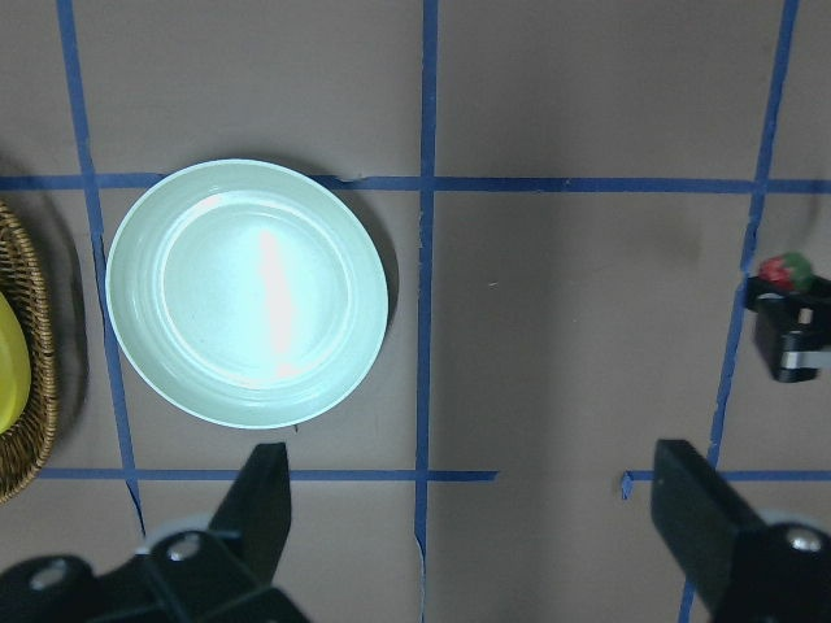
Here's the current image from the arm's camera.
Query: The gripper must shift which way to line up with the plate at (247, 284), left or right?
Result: Hmm, left.
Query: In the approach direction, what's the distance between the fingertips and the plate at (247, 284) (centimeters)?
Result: 28.9 cm from the fingertips.
